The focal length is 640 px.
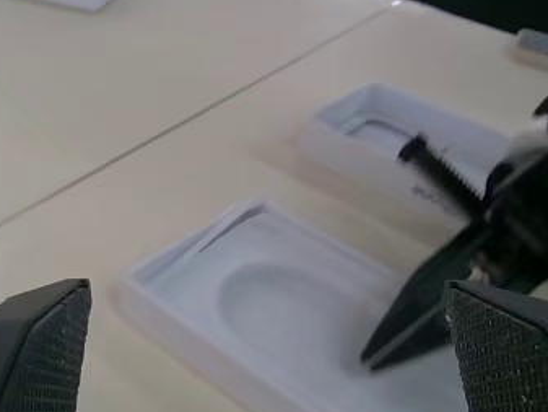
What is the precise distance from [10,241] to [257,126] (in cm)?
19.2

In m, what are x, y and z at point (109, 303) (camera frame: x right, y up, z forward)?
(-0.071, -0.042, 0.270)

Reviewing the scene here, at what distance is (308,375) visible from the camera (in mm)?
253

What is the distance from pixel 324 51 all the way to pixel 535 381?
1.696 feet

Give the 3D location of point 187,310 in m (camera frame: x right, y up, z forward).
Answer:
(-0.037, -0.045, 0.273)

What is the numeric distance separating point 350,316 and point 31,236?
153 mm

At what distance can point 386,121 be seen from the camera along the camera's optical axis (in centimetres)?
46.4

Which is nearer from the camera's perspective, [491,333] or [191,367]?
[491,333]

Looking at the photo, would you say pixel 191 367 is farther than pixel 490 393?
Yes

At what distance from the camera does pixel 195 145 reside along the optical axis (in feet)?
1.297

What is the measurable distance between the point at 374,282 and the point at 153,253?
0.106 m

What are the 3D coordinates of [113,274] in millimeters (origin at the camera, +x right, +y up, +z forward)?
(-73, -31, 285)

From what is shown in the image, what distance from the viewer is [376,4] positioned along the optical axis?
0.734 metres

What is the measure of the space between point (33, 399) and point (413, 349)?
8.34 inches

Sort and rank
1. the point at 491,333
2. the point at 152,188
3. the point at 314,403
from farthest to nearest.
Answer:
the point at 152,188, the point at 314,403, the point at 491,333

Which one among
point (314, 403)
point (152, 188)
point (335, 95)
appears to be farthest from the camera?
point (335, 95)

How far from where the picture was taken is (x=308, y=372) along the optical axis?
0.255 meters

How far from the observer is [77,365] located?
0.092m

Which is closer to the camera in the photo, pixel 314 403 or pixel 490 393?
pixel 490 393

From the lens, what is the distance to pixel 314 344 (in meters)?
0.268

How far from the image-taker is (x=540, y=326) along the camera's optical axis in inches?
3.12

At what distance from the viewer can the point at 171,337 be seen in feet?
0.830

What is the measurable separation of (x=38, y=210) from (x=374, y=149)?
0.197m
